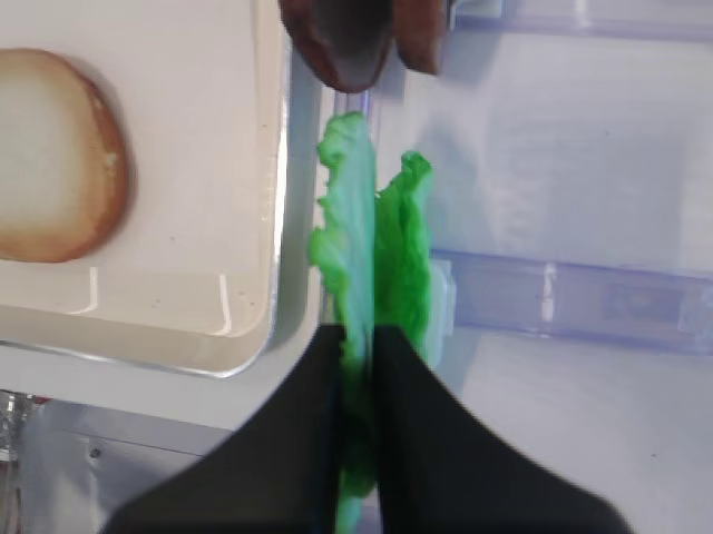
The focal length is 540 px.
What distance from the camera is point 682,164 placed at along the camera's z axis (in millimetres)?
223

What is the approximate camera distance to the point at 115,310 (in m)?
0.271

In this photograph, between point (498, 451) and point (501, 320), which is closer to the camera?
point (498, 451)

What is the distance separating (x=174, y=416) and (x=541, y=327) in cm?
18.5

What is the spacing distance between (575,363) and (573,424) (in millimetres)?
28

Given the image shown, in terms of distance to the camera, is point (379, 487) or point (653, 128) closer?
point (379, 487)

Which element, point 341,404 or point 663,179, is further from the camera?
point 663,179

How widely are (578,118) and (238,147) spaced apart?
147 millimetres

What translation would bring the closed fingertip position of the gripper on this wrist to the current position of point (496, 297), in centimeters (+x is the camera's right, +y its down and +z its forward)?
(6.1, -0.4, 11.9)

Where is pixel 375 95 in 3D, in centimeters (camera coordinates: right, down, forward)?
(0.7, -6.7, 23.6)

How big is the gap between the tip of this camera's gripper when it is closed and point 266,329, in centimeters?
12.3

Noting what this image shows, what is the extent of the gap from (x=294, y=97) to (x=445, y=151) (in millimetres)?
71

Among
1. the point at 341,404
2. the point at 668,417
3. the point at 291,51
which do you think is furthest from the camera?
the point at 668,417

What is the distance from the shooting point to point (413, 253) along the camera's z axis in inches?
5.46

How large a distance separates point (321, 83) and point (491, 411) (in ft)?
0.545

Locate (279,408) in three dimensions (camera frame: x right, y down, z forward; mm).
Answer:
(-12, 24, 83)

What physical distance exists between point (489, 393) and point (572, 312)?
52 millimetres

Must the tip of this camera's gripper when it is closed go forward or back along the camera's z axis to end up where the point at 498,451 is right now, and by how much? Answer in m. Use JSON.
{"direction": "back", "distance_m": 0.052}

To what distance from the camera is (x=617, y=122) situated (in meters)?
0.224

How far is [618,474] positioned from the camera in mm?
245

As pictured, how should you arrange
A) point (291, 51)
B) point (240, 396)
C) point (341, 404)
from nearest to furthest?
point (341, 404)
point (291, 51)
point (240, 396)

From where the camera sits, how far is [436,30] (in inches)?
6.04

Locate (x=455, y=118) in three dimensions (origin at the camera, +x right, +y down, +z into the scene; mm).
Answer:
(41, -56, 232)

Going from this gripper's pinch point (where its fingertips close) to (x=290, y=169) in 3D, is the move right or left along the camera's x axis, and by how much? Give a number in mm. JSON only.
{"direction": "left", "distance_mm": 31}

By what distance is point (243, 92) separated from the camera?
0.802 ft

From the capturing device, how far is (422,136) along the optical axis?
0.236 m

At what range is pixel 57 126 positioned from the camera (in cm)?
24.4
